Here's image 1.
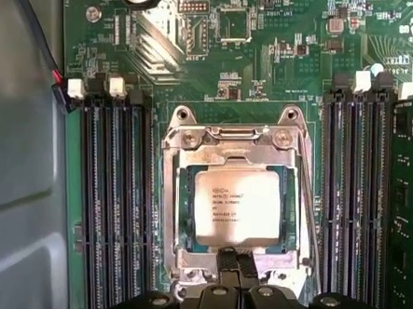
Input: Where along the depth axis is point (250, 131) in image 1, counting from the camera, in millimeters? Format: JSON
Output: {"value_mm": 183}
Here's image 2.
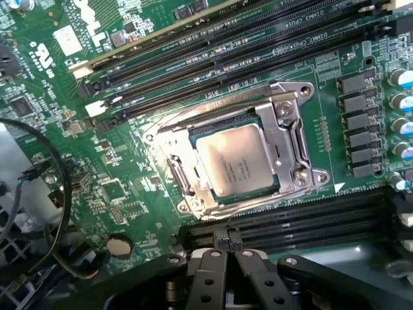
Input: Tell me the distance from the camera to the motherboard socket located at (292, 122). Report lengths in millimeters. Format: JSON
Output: {"value_mm": 140}
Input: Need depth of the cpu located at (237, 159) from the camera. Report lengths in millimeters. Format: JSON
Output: {"value_mm": 149}
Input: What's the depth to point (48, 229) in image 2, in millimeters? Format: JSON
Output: {"value_mm": 224}
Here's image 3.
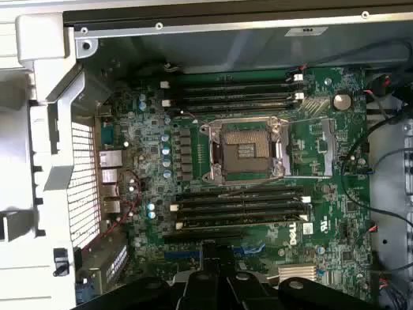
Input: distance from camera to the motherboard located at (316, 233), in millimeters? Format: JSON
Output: {"value_mm": 369}
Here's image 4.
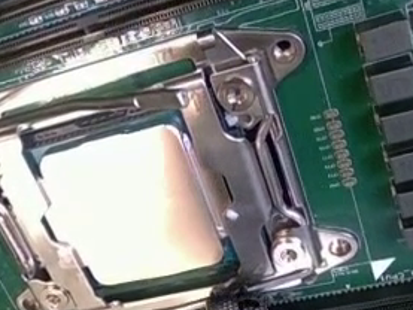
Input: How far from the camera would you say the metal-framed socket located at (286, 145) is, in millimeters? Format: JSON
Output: {"value_mm": 142}
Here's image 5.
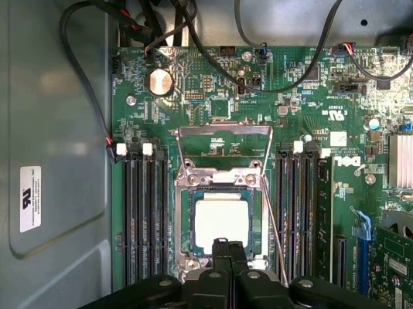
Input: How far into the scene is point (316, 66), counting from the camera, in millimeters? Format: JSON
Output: {"value_mm": 248}
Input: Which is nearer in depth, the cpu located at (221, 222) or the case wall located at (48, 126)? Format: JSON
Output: {"value": "case wall"}
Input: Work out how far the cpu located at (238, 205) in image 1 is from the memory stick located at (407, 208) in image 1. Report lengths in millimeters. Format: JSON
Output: {"value_mm": 78}
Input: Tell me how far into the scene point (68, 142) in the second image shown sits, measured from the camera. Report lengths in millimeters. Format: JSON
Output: {"value_mm": 170}
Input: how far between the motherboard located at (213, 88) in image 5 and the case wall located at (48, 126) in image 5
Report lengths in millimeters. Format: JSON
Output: {"value_mm": 132}
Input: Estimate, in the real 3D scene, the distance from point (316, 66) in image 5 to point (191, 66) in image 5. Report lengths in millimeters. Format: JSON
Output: {"value_mm": 100}
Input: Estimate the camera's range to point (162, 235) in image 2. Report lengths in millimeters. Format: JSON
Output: {"value_mm": 197}
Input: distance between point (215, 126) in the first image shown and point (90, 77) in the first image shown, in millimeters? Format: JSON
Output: {"value_mm": 71}
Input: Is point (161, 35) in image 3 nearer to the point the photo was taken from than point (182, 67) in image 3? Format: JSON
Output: {"value": true}
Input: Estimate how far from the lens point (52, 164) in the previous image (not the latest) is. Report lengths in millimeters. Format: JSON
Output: {"value_mm": 146}
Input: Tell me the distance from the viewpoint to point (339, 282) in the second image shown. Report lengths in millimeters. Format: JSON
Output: {"value_mm": 83}
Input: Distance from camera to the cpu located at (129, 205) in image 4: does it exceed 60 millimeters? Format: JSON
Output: {"value": true}
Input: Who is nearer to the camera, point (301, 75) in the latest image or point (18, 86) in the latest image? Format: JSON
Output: {"value": "point (18, 86) in the latest image"}
